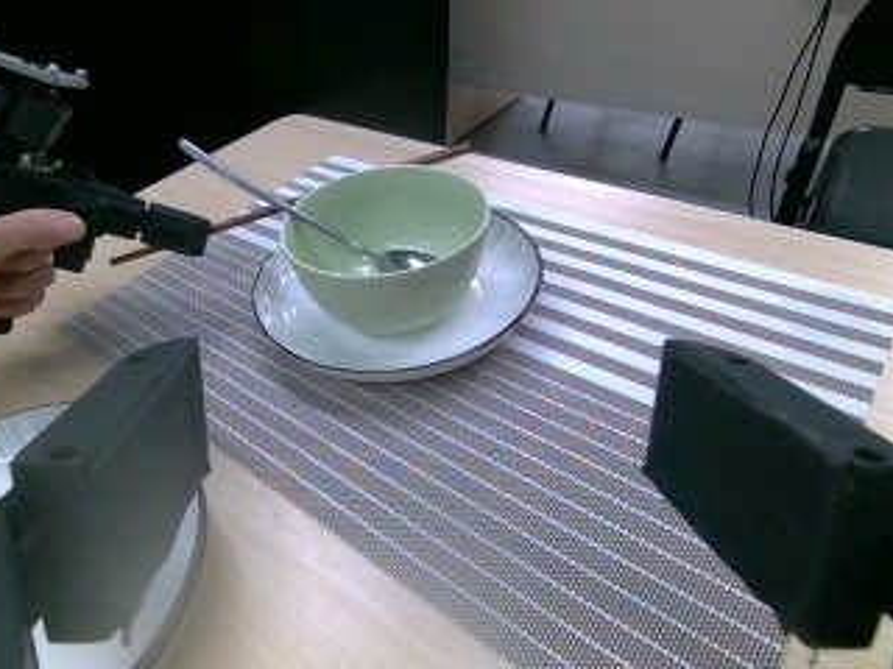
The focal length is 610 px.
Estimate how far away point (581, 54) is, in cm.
151.7
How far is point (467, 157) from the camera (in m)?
0.55
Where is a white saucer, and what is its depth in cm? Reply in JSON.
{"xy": [339, 344], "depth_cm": 37.2}
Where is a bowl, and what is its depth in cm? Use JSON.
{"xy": [406, 204], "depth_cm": 40.1}
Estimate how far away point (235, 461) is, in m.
0.32
